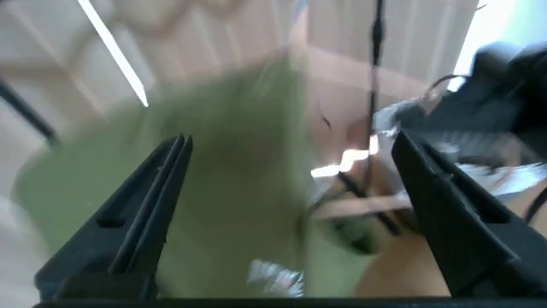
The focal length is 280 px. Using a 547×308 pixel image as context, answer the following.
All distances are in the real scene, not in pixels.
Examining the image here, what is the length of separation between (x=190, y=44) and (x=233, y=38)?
111 millimetres

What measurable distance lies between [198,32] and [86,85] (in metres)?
0.285

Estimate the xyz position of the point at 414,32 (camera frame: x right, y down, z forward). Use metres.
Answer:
(0.555, -0.459, 1.089)

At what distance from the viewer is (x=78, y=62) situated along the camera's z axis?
1.984 feet

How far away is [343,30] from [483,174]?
1.927 ft

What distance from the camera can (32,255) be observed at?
0.813 metres

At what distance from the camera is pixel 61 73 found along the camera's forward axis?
617 millimetres

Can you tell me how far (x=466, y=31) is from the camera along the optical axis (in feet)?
4.171

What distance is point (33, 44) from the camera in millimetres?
561

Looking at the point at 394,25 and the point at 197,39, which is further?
the point at 394,25

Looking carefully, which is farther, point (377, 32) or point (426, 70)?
point (426, 70)

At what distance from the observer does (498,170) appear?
2.539ft

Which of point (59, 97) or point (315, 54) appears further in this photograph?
point (315, 54)

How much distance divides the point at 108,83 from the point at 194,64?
0.672ft

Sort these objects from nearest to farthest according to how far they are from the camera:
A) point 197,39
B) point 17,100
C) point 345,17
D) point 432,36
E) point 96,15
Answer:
point 17,100, point 96,15, point 197,39, point 345,17, point 432,36

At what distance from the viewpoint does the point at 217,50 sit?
0.724 meters

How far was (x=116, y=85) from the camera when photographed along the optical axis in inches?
25.60

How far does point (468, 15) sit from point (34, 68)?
1.533m

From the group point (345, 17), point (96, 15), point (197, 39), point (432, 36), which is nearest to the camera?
point (96, 15)

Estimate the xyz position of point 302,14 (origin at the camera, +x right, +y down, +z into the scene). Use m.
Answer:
(0.086, -0.382, 0.783)

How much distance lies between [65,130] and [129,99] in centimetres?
16.0

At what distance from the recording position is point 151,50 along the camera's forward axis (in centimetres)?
65.2

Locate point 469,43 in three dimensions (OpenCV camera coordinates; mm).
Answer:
(913, -500, 1296)
